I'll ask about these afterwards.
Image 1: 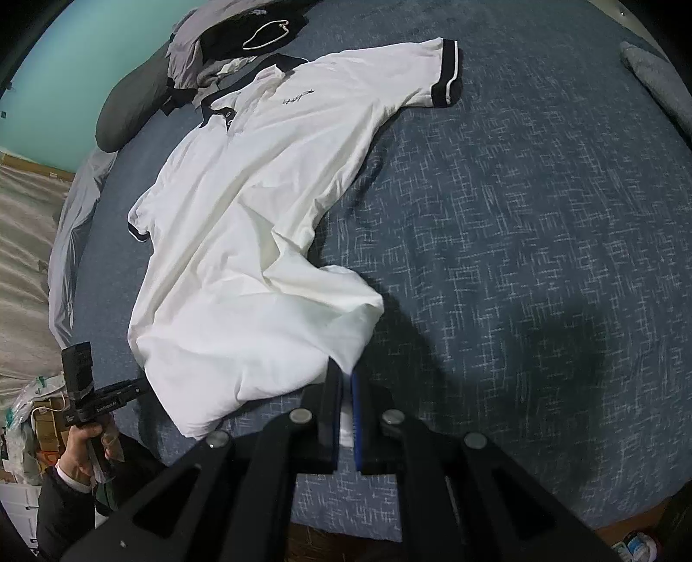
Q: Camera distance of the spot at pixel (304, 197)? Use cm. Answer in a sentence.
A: The depth of the spot at pixel (304, 197) is 25.4 centimetres.
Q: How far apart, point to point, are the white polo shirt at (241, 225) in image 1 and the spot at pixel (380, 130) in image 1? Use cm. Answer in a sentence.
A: The vector from the white polo shirt at (241, 225) in image 1 to the spot at pixel (380, 130) in image 1 has a length of 18.6 centimetres.
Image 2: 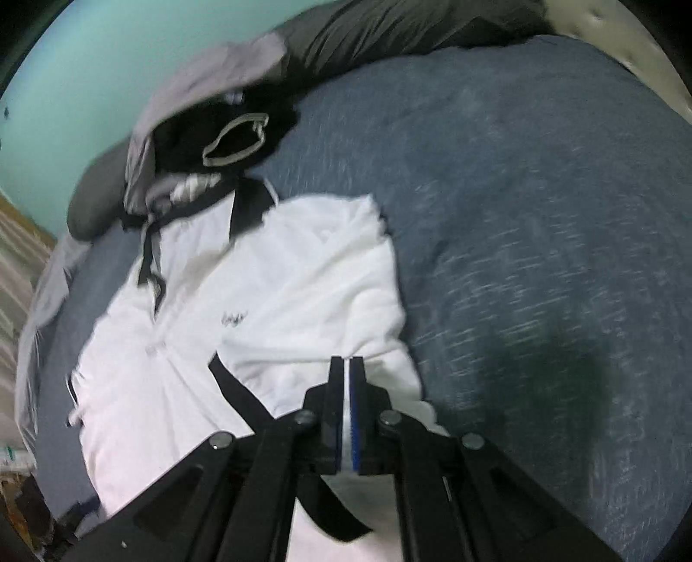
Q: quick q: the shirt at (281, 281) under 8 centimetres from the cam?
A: no
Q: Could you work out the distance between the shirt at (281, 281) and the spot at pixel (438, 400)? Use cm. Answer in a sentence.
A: distance from the shirt at (281, 281) to the spot at pixel (438, 400) is roughly 13.1 centimetres
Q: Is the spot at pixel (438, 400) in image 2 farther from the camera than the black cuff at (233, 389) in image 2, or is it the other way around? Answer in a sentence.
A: Between the black cuff at (233, 389) in image 2 and the spot at pixel (438, 400) in image 2, the one that lies farther from the camera is the black cuff at (233, 389) in image 2.
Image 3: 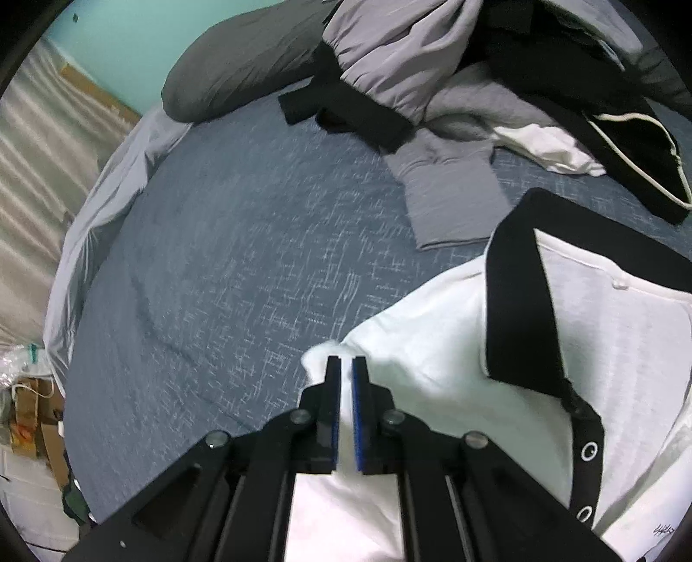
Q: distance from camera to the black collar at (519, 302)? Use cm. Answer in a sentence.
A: The distance from the camera to the black collar at (519, 302) is 12.4 centimetres.
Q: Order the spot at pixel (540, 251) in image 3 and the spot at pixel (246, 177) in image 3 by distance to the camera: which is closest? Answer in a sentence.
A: Looking at the spot at pixel (540, 251) in image 3 and the spot at pixel (246, 177) in image 3, the camera sits closer to the spot at pixel (540, 251) in image 3.
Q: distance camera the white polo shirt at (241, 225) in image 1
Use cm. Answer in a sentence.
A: The camera sees the white polo shirt at (241, 225) in image 1 at a depth of 27.8 centimetres.
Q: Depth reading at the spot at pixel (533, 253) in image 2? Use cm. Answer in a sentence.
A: The camera is separated from the spot at pixel (533, 253) in image 2 by 13.3 centimetres.
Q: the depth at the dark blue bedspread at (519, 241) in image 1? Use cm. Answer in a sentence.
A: The depth of the dark blue bedspread at (519, 241) in image 1 is 16.8 centimetres.
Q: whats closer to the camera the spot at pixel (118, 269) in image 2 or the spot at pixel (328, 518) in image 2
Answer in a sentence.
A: Of the spot at pixel (118, 269) in image 2 and the spot at pixel (328, 518) in image 2, nearest the camera position is the spot at pixel (328, 518) in image 2.
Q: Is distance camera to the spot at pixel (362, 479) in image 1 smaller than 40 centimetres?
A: yes
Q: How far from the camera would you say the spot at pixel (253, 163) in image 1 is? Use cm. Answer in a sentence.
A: Along the camera's viewing axis, the spot at pixel (253, 163) in image 1 is 30.4 centimetres out.
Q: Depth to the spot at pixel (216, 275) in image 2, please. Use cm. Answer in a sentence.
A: From where the picture was taken, the spot at pixel (216, 275) in image 2 is about 23.1 centimetres away.
